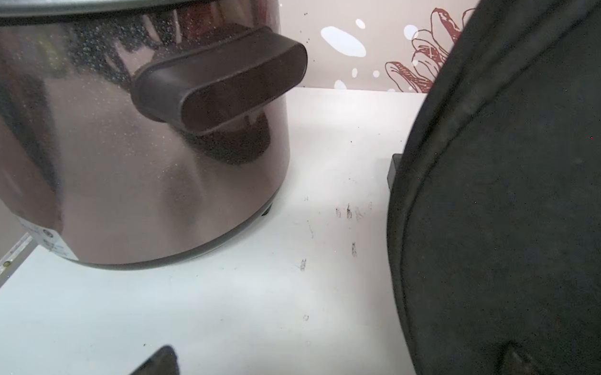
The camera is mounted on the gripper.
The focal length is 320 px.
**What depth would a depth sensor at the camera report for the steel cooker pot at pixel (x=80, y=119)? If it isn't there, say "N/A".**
~5.8 inches.

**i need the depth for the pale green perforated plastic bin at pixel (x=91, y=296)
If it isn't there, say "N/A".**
N/A

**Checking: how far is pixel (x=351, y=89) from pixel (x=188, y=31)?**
~13.9 inches.

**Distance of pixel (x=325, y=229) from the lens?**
~10.3 inches.

